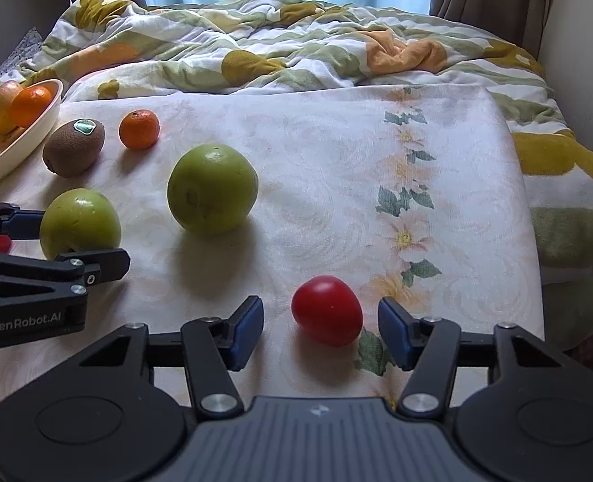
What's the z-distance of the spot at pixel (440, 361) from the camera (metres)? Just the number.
0.071
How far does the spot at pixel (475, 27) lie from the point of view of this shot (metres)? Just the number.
0.894
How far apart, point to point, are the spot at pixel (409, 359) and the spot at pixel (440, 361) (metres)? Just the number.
0.022
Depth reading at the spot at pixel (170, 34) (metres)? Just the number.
0.774
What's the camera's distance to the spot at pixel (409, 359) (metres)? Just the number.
0.092
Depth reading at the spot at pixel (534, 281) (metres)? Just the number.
0.151
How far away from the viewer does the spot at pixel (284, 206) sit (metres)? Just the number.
0.212
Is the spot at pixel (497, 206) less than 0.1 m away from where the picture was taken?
no
